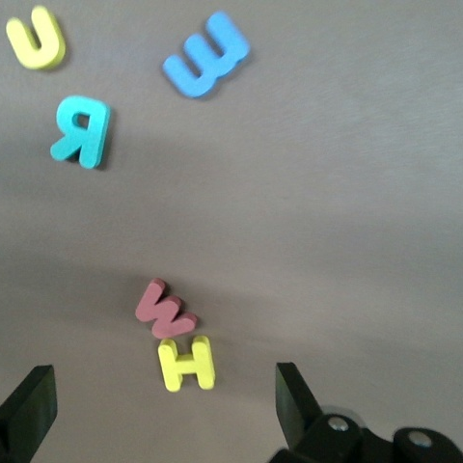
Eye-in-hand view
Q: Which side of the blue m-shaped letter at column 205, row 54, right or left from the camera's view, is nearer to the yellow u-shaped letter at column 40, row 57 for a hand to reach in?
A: left
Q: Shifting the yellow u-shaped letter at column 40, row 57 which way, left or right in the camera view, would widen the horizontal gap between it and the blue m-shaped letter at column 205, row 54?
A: left
